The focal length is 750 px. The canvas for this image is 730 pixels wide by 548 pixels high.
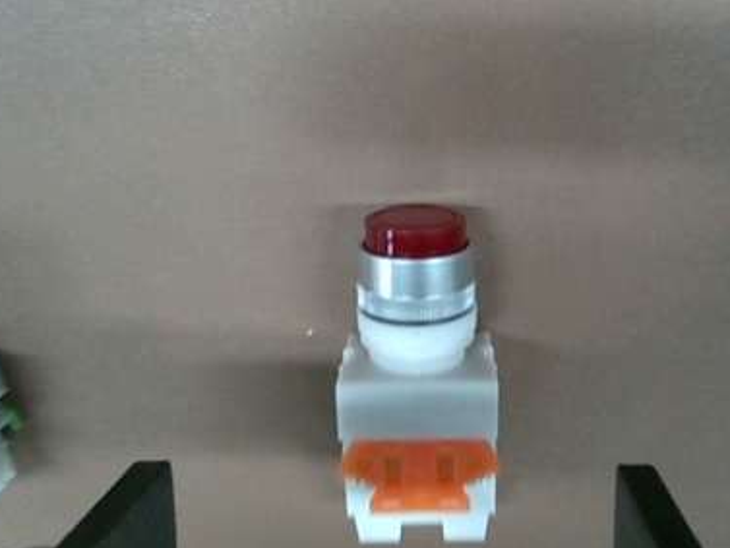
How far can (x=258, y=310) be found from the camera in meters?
0.197

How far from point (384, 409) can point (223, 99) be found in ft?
0.268

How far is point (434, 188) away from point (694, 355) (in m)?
0.082

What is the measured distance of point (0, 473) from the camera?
202 millimetres

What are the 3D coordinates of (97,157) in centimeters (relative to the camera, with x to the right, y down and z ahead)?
(-6.4, -2.8, 18.7)

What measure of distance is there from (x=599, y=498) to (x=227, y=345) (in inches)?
4.34

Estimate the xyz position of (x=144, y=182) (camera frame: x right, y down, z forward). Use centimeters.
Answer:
(-5.3, -2.2, 18.8)

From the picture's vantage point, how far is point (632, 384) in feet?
0.643

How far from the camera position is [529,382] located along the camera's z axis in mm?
198

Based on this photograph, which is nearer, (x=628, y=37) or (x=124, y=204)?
(x=628, y=37)

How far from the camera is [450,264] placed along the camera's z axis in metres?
0.165

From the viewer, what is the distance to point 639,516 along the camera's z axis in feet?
0.422

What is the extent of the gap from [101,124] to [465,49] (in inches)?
3.49

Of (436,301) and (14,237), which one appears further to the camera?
(14,237)

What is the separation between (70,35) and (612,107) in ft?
0.422

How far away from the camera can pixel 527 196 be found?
0.182m

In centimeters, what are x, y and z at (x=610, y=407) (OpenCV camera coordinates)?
(6.6, 3.6, 19.9)

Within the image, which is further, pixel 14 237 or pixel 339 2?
pixel 14 237

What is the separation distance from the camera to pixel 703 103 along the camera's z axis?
171 millimetres

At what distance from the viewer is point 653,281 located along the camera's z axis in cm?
18.6

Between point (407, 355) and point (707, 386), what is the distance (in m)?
0.086
